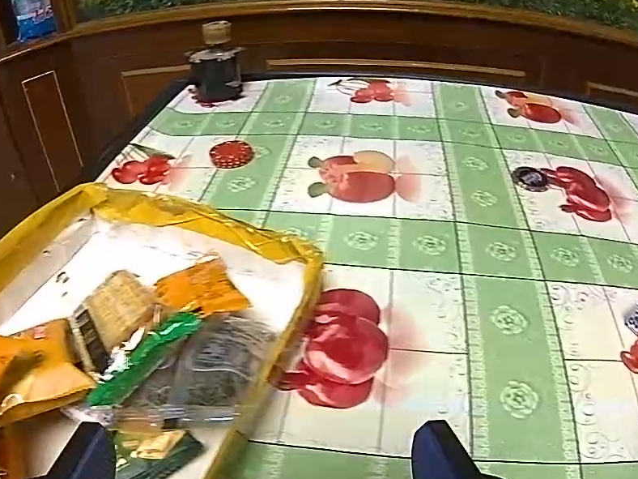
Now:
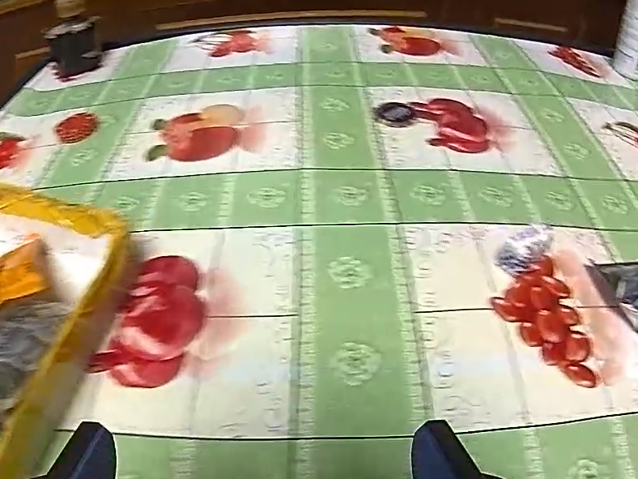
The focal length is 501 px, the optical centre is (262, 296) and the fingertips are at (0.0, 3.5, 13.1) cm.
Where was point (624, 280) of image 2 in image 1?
out of view
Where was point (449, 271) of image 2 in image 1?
[588, 326]
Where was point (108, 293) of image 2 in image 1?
[304, 318]
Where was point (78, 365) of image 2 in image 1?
[272, 381]
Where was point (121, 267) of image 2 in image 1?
[316, 295]
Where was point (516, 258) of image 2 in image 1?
out of view
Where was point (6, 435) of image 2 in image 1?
[215, 443]
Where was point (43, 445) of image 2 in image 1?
[237, 454]
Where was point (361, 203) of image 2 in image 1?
[511, 259]
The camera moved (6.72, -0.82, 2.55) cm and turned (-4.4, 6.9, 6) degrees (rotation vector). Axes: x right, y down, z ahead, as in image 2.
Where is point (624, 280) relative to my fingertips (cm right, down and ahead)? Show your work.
In image 1: out of view, so can't triangulate
Estimated depth: about 22.9 cm
Right of the camera: about 20.5 cm
Down from the camera: about -0.9 cm
From the fingertips = (right, down, depth) - fingertips = (20.5, -0.9, 22.9) - (0.0, 3.5, 13.1) = (20.5, -4.4, 9.8) cm
Between the fingers? no
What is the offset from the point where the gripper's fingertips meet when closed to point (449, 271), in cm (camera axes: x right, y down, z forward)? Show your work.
In image 1: (588, 326)
Lens distortion: too large to triangulate
Estimated depth: about 26.1 cm
Right of the camera: about 10.3 cm
Down from the camera: about -1.4 cm
From the fingertips = (right, down, depth) - fingertips = (10.3, -1.4, 26.1) - (0.0, 3.5, 13.1) = (10.3, -4.9, 13.0) cm
Between the fingers? no
